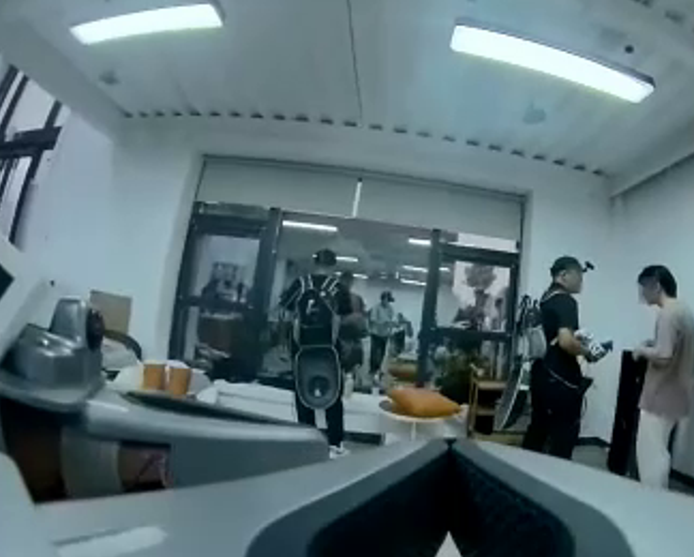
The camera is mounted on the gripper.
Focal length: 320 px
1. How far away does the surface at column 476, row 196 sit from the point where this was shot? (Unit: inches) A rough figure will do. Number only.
120
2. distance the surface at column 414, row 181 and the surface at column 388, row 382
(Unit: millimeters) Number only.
2024
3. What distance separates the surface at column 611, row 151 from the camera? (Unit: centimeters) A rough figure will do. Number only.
216
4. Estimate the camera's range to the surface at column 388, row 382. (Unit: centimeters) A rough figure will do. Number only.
306
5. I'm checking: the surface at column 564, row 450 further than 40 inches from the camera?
Yes
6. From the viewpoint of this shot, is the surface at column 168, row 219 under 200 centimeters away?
No
